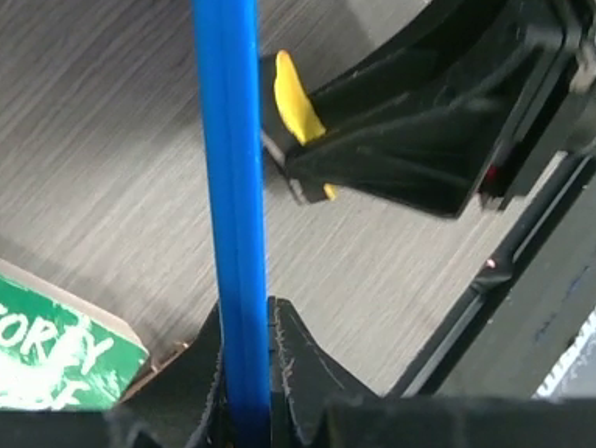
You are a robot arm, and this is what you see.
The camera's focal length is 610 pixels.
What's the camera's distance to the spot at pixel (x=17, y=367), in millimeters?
228 millimeters
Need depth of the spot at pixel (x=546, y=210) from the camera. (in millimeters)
469 millimeters
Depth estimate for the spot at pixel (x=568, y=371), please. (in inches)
20.5 inches
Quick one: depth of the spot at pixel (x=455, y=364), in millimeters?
431 millimeters
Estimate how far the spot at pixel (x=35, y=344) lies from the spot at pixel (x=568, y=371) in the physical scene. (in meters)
0.447 meters
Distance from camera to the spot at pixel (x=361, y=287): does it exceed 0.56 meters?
no
